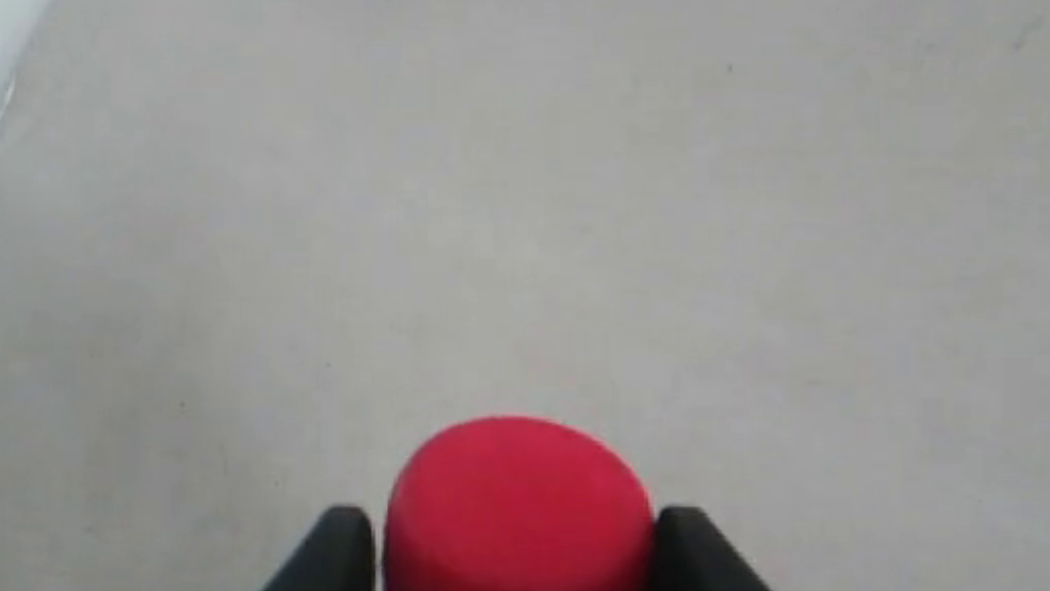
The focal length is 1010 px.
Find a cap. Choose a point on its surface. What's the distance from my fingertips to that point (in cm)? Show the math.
Where the fingertips would meet: at (519, 578), depth: about 12.0 cm
Cap: at (519, 524), depth: about 11.0 cm
Forward = object depth - fingertip depth = 11.0 - 12.0 = -1.0 cm
Right of the fingertips: about 0.0 cm
Down from the fingertips: about -0.8 cm
Straight-line distance = sqrt(forward^2 + right^2 + down^2) = sqrt((-1.0)^2 + 0.0^2 + (-0.8)^2) = 1.3 cm
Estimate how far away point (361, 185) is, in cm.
48.8
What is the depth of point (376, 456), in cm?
40.8
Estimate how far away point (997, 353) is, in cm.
26.7
